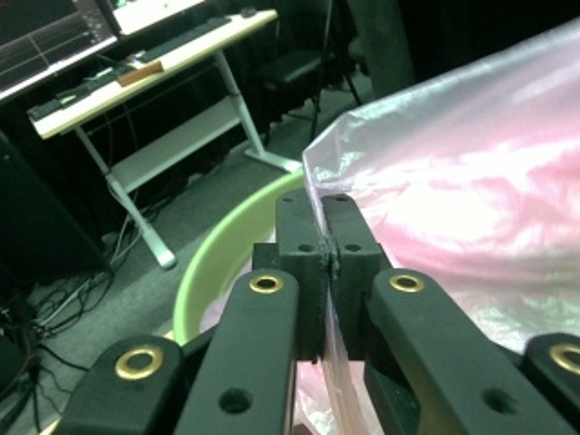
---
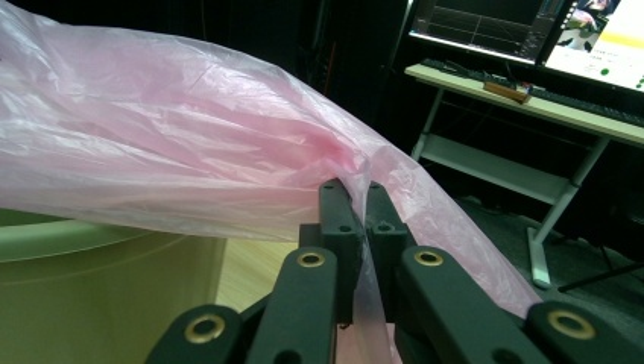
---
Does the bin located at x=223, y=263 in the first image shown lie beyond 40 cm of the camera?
no
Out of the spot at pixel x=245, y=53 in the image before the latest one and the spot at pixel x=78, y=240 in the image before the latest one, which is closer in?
the spot at pixel x=78, y=240 in the image before the latest one
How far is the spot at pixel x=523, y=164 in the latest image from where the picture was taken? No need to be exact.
177 cm
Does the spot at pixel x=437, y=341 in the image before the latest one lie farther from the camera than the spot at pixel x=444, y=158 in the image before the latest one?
no
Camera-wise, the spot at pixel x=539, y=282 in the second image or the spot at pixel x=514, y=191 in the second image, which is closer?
the spot at pixel x=539, y=282 in the second image
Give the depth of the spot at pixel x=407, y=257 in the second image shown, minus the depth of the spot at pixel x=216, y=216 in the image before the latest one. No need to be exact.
-183 cm
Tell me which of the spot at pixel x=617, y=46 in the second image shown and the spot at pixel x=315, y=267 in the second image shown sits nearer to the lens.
the spot at pixel x=315, y=267 in the second image shown
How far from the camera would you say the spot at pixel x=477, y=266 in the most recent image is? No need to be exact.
12 cm
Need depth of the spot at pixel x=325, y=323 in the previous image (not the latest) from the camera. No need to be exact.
9 cm
